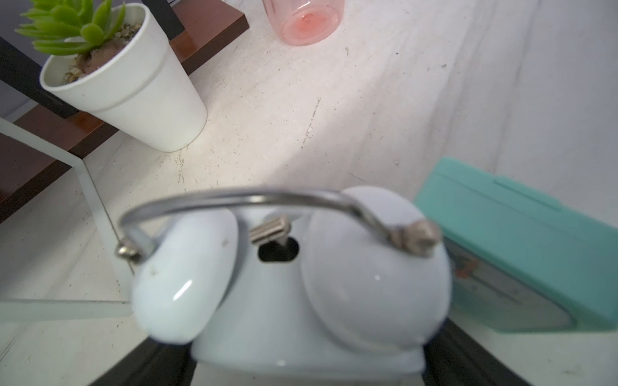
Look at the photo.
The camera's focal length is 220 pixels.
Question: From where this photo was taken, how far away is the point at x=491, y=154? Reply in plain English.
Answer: Somewhere near 15.0 centimetres.

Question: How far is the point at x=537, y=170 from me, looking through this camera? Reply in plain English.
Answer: The point at x=537, y=170 sits about 14.0 centimetres away.

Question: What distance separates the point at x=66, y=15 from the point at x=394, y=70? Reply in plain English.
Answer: That's roughly 23.9 centimetres.

